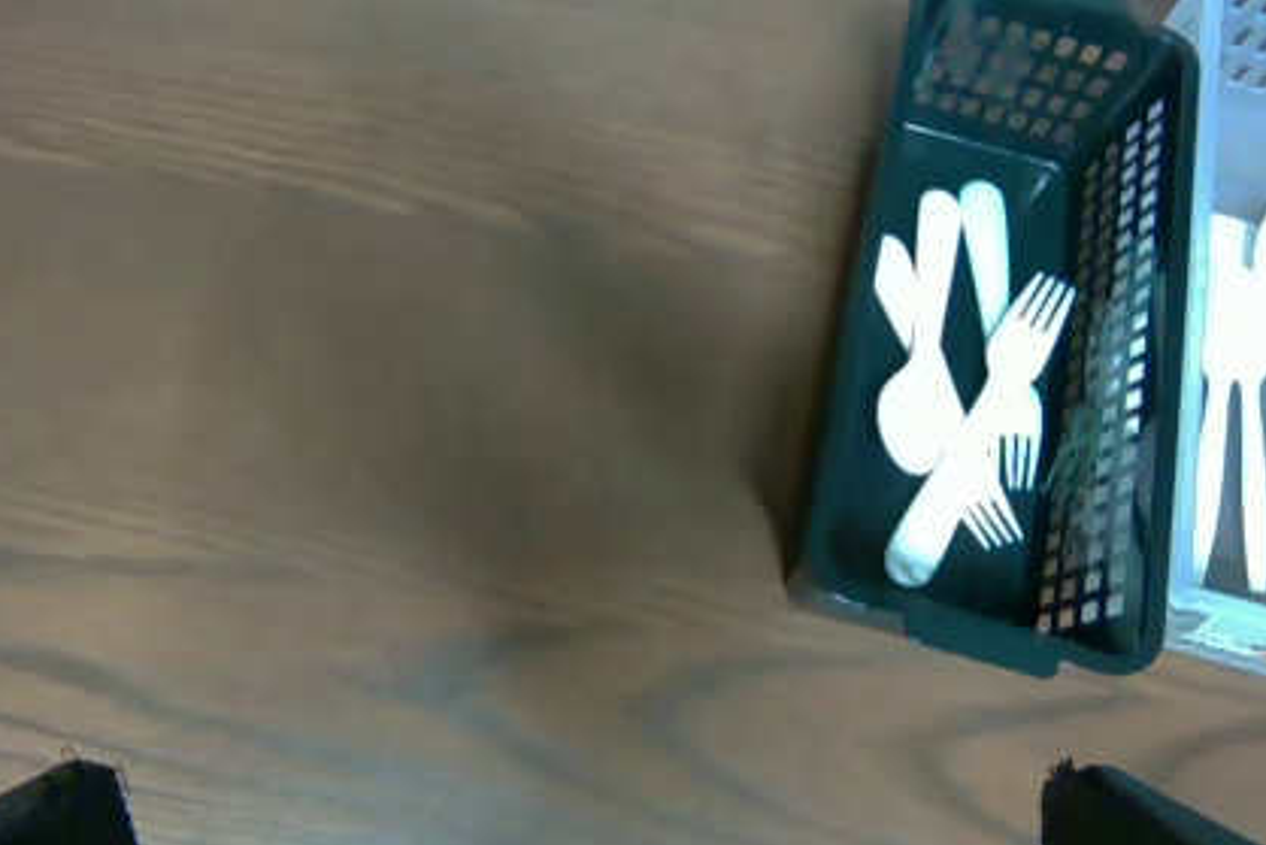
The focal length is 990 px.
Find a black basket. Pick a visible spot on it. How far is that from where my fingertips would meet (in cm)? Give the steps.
Where the fingertips would meet: pixel (566, 818), depth ~ 9.5 cm
Black basket: pixel (1043, 107), depth ~ 46.9 cm
Ahead = object depth - fingertip depth = 46.9 - 9.5 = 37.4 cm
Right of the fingertips ~ 22.5 cm
Down from the fingertips ~ -20.8 cm
Straight-line distance = sqrt(ahead**2 + right**2 + down**2) = sqrt(37.4**2 + 22.5**2 + (-20.8)**2) = 48.3 cm
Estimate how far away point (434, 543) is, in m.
0.422
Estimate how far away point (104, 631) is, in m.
0.403
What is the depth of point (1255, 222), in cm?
48.8
